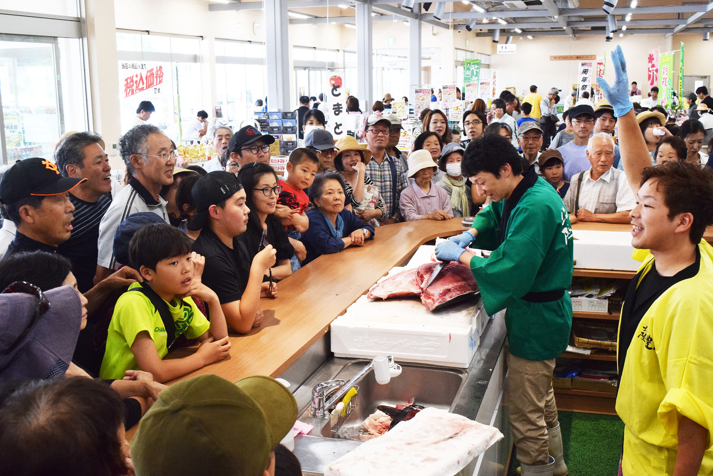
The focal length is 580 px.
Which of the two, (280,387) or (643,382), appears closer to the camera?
(280,387)

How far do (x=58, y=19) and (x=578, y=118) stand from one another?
6.07m

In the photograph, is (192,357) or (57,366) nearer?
(57,366)

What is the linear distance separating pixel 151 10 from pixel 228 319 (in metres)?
13.1

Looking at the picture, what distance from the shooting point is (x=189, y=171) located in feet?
11.3

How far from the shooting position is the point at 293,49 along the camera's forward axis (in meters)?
19.7

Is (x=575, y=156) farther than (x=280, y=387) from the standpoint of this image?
Yes

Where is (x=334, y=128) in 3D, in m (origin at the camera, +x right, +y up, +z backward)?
(-0.32, 1.60, -8.49)

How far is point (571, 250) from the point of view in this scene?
2764 mm

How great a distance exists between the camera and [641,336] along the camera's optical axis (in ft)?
5.63

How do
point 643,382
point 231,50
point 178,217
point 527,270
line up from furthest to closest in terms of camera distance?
point 231,50 > point 178,217 > point 527,270 > point 643,382

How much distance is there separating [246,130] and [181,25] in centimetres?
1203

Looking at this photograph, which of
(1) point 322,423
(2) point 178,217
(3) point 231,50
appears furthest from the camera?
(3) point 231,50

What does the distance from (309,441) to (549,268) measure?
1460 mm

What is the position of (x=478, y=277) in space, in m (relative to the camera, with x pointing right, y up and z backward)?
(0.56, -0.18, -2.64)

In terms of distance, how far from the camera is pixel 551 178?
15.5ft

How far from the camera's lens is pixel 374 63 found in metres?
24.4

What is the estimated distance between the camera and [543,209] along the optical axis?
2.59m

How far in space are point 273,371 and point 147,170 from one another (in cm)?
156

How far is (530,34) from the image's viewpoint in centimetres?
2631

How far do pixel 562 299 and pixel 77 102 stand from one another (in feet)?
22.8

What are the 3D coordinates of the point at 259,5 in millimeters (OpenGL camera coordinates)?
(-2514, 6042, -15086)

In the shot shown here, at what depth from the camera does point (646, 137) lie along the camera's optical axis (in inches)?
234
